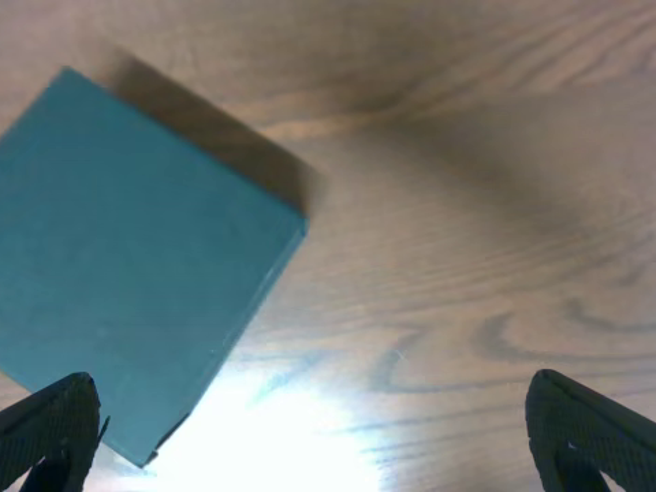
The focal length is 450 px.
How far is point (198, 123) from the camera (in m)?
0.388
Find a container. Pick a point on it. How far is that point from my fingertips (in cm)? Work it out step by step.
Where the fingertips would meet: at (305, 406), depth ≈ 9.5 cm
Container: at (92, 260), depth ≈ 28.7 cm
Forward = object depth - fingertip depth = 28.7 - 9.5 = 19.2 cm
Right of the fingertips ≈ -13.9 cm
Down from the fingertips ≈ -2.4 cm
Total distance = √(forward² + right² + down²) = √(19.2² + (-13.9)² + (-2.4)²) = 23.8 cm
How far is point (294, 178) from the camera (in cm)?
38.2
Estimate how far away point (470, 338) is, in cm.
36.7
